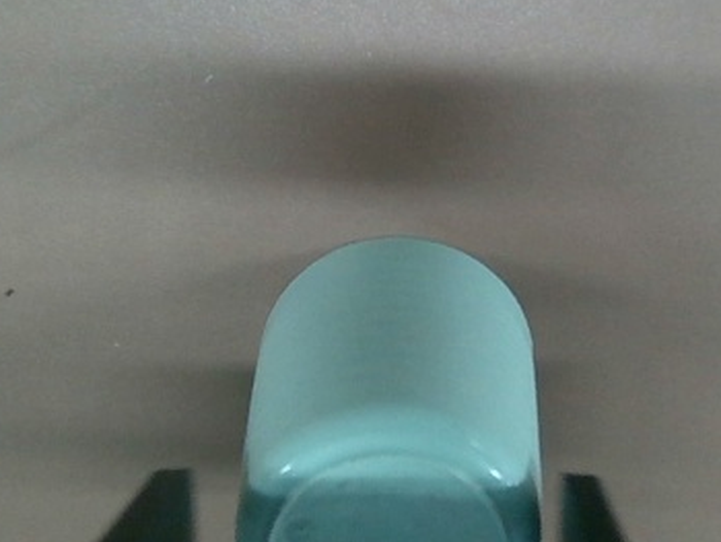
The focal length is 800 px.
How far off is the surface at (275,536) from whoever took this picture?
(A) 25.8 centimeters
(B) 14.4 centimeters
(B) 14.4 centimeters
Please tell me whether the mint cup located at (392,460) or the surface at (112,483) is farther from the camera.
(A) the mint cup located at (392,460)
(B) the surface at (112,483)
(B) the surface at (112,483)
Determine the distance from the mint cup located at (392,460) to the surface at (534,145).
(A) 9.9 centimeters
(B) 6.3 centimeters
(A) 9.9 centimeters
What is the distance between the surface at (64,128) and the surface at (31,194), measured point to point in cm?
2.0 centimeters
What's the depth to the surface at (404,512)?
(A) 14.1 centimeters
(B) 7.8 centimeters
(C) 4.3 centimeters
(A) 14.1 centimeters
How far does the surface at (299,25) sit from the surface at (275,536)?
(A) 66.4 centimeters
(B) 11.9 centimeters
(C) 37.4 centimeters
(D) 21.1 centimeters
(B) 11.9 centimeters
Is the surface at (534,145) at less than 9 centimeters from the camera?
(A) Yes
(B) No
(B) No
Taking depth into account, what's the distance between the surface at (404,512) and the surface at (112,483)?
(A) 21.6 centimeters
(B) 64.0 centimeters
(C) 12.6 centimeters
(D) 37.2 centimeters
(C) 12.6 centimeters
